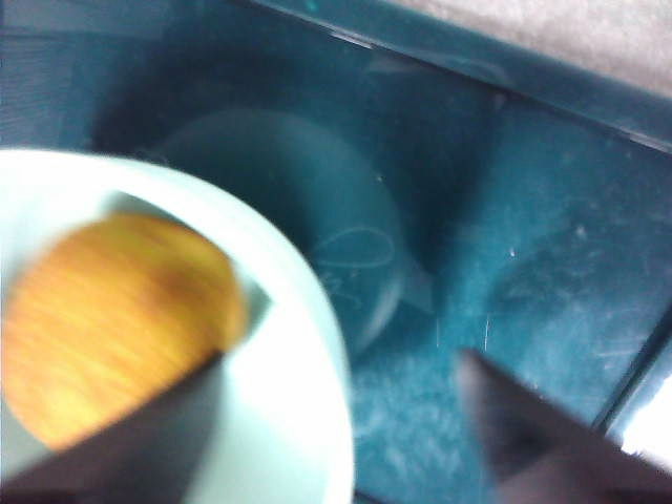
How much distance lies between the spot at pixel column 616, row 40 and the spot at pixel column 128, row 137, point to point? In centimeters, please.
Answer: approximately 13.3 centimeters
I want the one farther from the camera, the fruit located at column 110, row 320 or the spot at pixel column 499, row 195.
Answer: the spot at pixel column 499, row 195
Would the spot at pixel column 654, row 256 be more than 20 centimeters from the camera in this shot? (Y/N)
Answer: N
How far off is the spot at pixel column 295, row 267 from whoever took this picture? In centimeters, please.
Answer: approximately 13.6 centimeters
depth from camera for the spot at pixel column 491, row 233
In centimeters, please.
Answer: approximately 13.1 centimeters
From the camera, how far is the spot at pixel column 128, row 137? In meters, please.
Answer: approximately 0.142 meters
